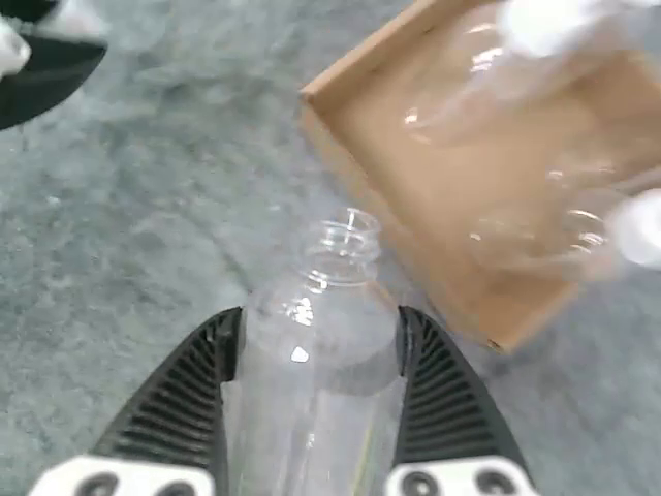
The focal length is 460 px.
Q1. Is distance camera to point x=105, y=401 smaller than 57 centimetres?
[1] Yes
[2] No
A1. 1

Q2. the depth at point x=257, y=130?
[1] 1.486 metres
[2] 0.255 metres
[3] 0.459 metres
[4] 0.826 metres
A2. 2

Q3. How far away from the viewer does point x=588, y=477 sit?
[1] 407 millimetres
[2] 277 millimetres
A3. 2

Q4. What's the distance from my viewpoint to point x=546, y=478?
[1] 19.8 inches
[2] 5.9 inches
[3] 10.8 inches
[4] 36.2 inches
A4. 3

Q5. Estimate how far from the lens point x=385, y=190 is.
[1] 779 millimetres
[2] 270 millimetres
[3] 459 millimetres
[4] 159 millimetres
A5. 2

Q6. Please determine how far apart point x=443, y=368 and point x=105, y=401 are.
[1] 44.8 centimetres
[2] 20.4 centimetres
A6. 2

